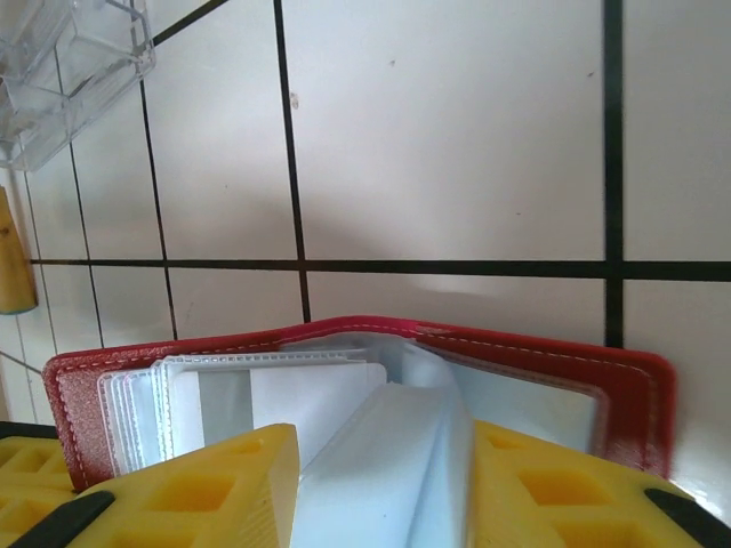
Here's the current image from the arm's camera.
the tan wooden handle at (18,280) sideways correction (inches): left: 11
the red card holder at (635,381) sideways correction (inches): right: 2
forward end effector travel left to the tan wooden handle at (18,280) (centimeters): 25
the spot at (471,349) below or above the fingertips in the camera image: above
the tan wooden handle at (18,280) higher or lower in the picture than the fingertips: higher
